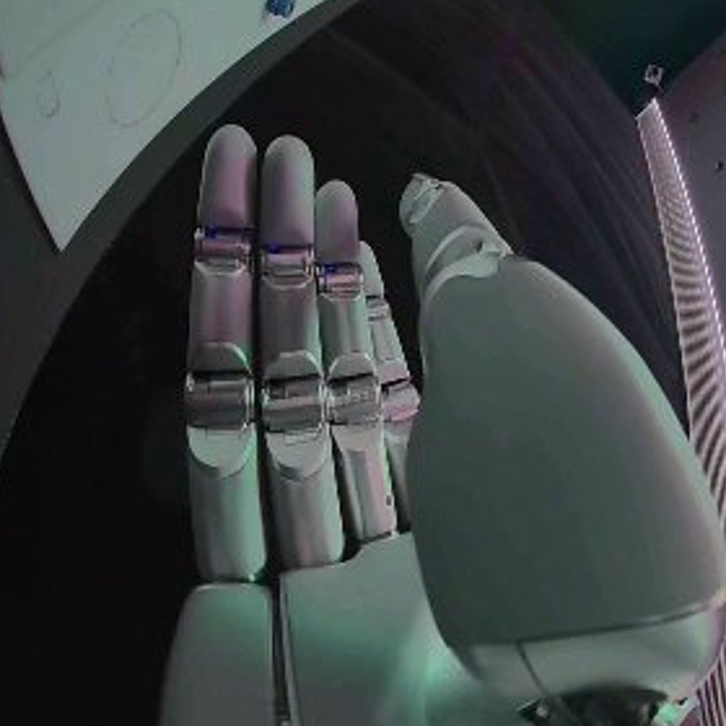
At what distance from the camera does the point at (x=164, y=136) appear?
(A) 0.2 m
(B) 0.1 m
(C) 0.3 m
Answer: C
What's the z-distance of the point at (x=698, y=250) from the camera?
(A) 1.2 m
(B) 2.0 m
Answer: A
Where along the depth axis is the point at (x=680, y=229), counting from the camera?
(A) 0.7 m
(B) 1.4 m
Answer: B
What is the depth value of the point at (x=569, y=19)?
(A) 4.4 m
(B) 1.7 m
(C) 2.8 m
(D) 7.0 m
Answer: B
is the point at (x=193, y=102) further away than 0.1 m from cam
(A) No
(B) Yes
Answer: B
